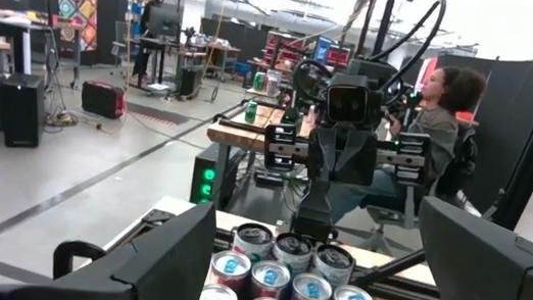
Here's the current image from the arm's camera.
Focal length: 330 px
- the silver-and-red can located at column 270, row 273 physical width: 50 millimeters.
- range the red can located at column 231, row 263 to the silver-and-red can located at column 270, row 273: 54 millimeters.
